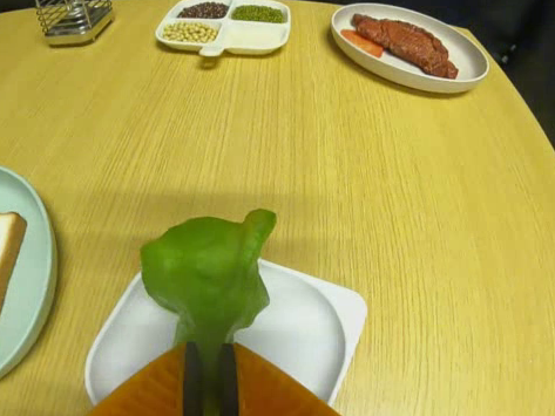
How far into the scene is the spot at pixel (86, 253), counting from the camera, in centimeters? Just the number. 24.4
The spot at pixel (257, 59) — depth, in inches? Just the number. 16.5
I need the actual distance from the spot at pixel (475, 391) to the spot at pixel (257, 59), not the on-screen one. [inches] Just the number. 16.8
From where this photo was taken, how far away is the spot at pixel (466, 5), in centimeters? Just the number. 58.7
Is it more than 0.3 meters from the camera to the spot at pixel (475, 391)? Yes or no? no
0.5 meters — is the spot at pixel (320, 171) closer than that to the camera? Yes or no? yes
